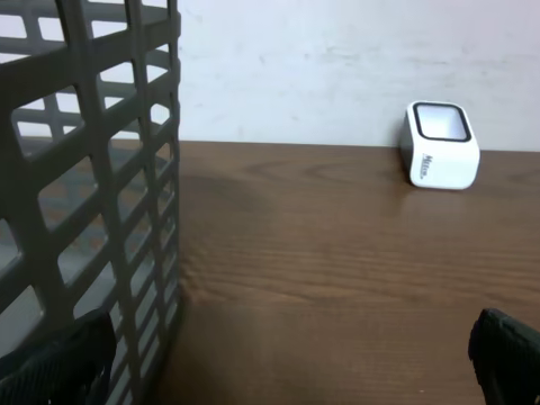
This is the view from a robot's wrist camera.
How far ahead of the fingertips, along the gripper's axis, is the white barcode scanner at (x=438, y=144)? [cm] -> 39.0
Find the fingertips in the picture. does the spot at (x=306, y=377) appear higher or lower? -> lower
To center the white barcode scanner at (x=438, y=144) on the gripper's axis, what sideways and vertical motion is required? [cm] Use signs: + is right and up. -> (+20.0, -6.8)
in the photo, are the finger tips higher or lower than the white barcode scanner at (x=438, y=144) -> lower
